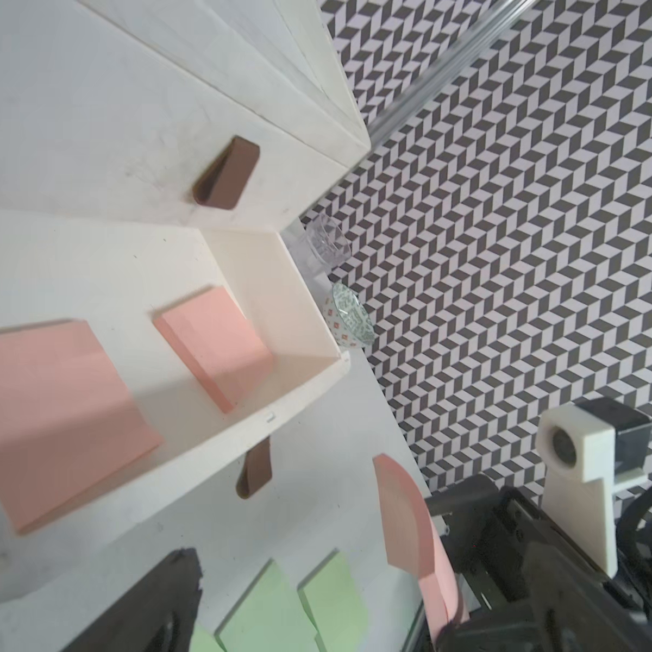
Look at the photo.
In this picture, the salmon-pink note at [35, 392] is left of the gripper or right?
Left.
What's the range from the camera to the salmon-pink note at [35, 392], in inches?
6.7 inches.
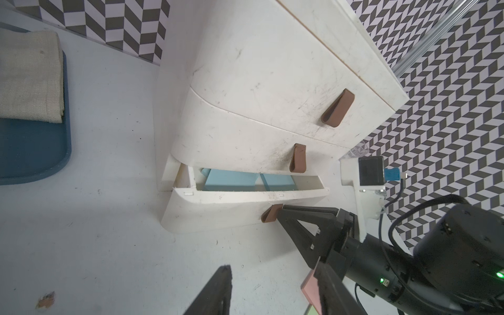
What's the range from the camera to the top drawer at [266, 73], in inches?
5.2 inches.
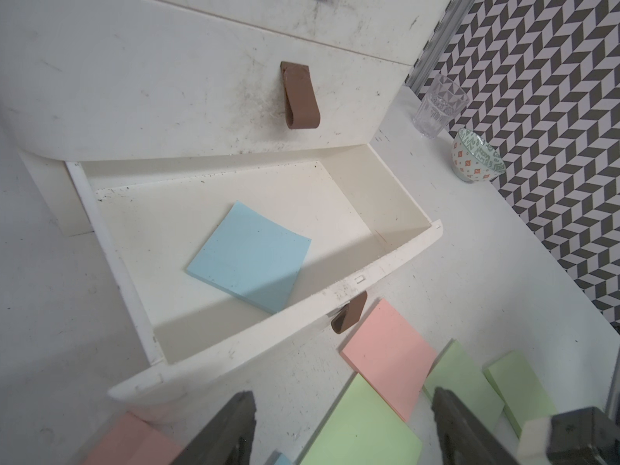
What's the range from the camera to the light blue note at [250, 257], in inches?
9.1 inches.
